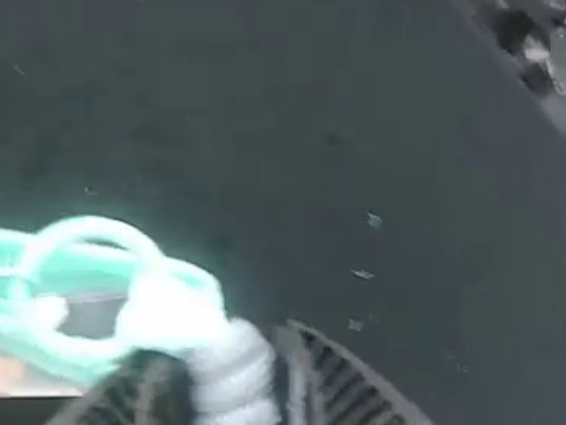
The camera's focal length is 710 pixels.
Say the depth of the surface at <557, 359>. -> ~41.7 cm.
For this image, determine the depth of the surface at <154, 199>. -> ~35.3 cm.
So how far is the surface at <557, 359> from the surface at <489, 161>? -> ~12.7 cm.
